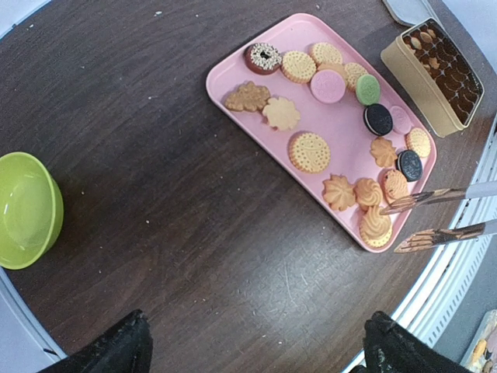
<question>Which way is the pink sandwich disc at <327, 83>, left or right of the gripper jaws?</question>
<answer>I'm going with right.</answer>
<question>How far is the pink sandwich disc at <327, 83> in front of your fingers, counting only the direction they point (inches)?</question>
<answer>10.7in from the fingertips.</answer>
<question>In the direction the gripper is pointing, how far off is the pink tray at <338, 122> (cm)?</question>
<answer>Roughly 26.4cm.</answer>
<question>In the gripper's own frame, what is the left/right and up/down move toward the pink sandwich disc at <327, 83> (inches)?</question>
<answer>The gripper should go 3.4in right and 3.5in up.</answer>
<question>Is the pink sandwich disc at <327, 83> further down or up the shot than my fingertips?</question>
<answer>In the shot, the pink sandwich disc at <327, 83> appears further up.</answer>
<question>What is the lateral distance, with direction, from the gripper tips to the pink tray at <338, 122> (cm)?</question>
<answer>Maybe 10.3cm right.</answer>
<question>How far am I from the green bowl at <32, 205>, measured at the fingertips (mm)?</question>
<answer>That's about 278mm.</answer>
